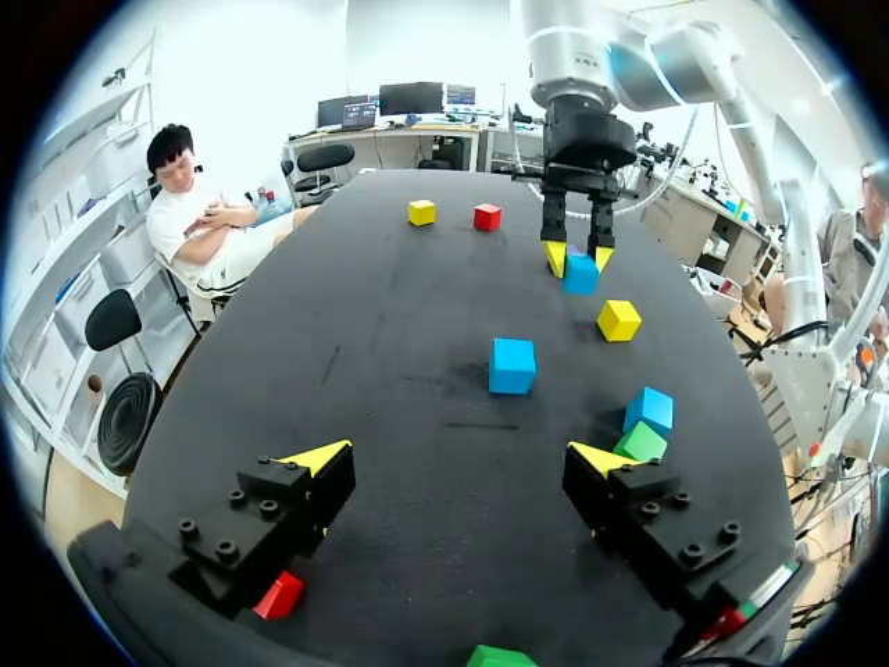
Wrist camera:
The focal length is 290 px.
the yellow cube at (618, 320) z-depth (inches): 9.7
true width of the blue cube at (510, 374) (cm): 3.4
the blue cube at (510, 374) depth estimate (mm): 206
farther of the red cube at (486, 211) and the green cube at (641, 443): red cube
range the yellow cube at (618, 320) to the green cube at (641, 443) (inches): 5.0
